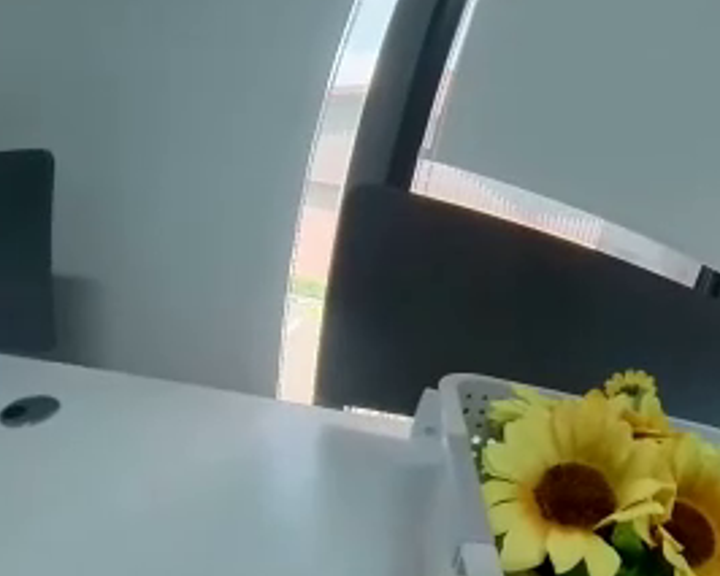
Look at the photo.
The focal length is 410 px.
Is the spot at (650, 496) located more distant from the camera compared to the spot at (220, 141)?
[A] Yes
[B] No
[B] No
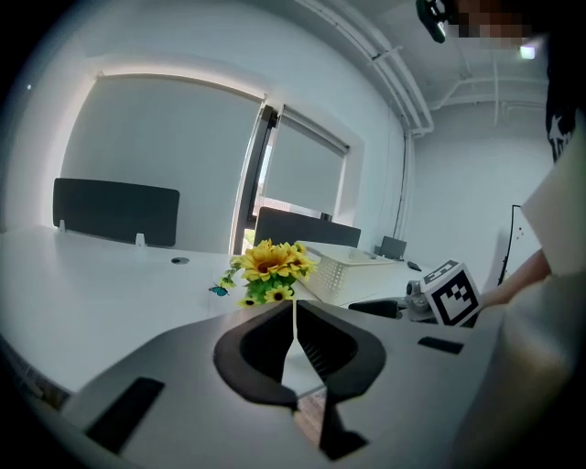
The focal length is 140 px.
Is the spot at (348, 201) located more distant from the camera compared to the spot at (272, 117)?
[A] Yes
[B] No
[A] Yes
